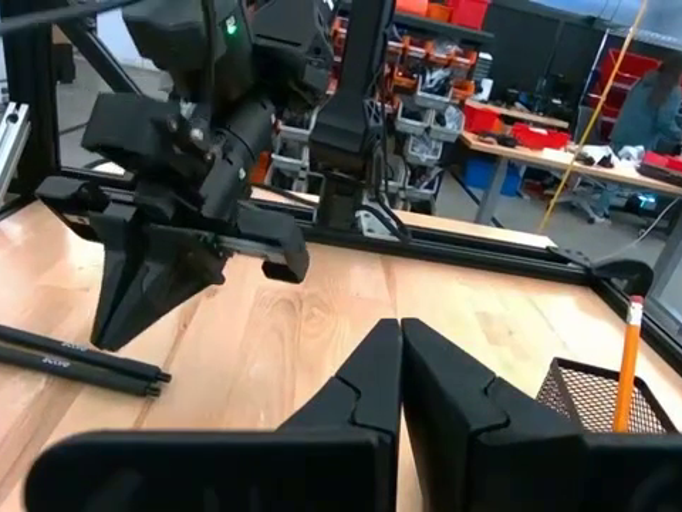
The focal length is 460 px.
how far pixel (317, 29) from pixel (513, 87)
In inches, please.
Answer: 167.3 in
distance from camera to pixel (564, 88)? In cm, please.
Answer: 396.1 cm
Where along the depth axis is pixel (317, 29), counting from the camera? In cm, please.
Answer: 35.5 cm
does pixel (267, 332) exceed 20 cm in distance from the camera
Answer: yes
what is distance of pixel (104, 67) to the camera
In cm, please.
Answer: 49.5 cm
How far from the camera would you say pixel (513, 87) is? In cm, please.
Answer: 407.1 cm
